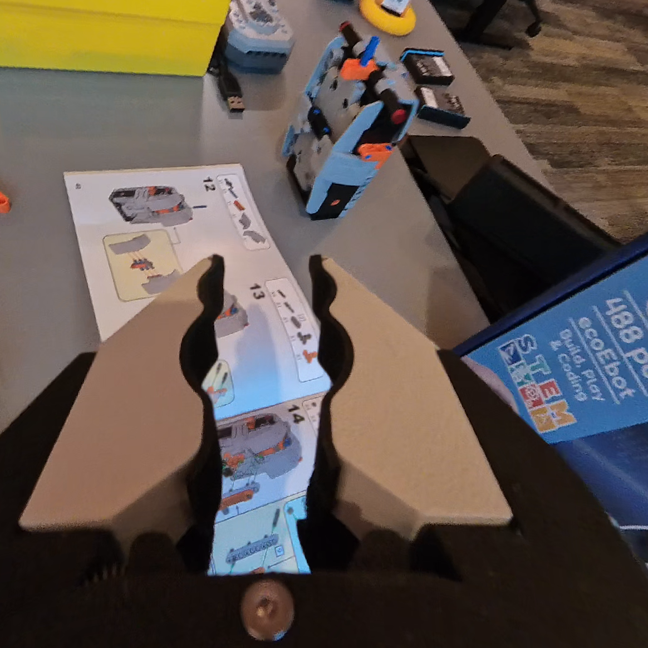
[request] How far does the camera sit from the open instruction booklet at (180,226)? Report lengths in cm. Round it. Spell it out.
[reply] twenty-nine centimetres
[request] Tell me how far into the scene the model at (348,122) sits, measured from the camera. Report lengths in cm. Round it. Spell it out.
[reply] twenty-seven centimetres
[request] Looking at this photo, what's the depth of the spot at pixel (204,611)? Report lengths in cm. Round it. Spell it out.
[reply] five centimetres
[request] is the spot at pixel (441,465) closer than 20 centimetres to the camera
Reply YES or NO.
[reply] YES
